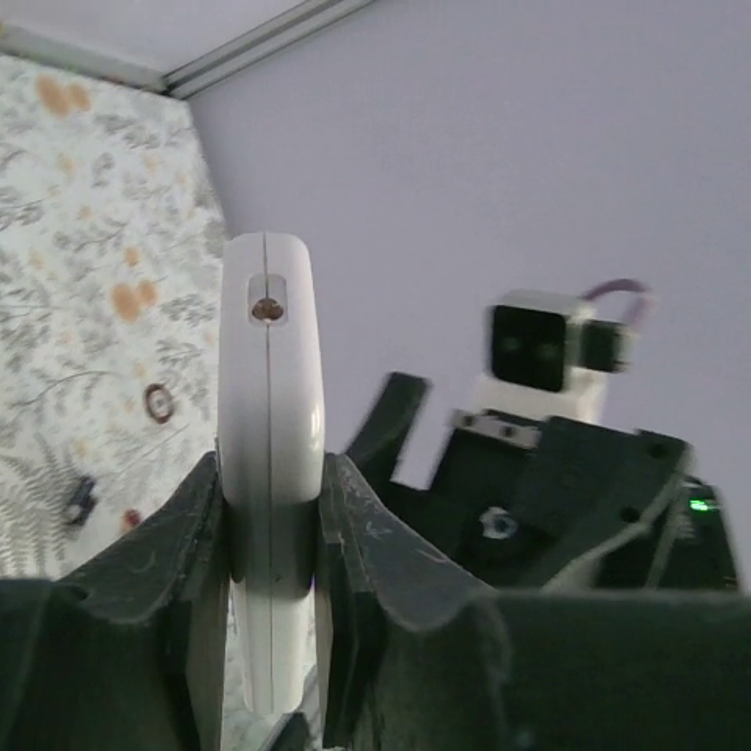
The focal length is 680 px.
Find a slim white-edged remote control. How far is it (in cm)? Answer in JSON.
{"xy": [271, 382], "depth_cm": 10.9}
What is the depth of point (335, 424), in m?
0.893
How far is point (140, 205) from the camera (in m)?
0.713
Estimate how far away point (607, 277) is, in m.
0.727
